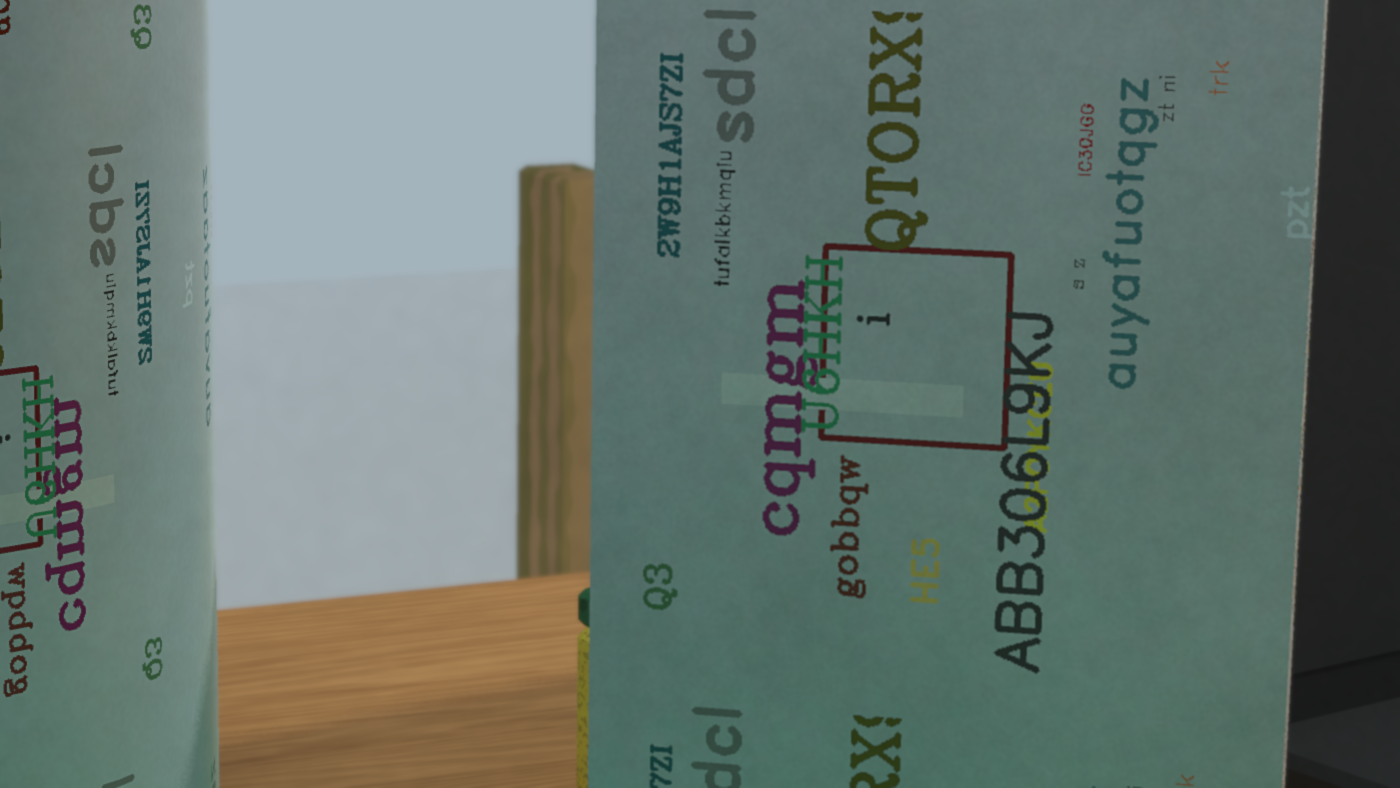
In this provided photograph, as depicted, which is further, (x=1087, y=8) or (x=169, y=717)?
(x=1087, y=8)

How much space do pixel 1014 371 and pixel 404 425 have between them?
11.955ft

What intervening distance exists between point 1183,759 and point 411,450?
11.488 ft

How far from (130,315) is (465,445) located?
360.0 cm

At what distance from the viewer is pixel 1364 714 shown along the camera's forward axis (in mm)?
578

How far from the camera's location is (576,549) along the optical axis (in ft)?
7.26

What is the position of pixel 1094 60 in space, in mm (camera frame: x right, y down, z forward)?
(52, -44, 432)

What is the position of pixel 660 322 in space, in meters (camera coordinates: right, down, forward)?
(-0.005, -0.010, 0.451)

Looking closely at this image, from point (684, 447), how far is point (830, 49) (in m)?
0.06

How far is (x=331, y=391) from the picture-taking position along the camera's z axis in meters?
4.26

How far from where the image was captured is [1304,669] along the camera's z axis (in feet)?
1.88

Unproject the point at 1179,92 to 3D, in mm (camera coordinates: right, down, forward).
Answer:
(63, -40, 431)

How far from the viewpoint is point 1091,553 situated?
445 mm

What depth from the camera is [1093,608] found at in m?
0.45

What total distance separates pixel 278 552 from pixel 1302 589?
291.9cm

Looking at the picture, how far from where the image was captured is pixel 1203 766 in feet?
1.47

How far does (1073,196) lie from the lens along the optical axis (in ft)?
1.43

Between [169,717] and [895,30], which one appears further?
[895,30]

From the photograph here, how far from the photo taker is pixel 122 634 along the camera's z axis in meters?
0.37
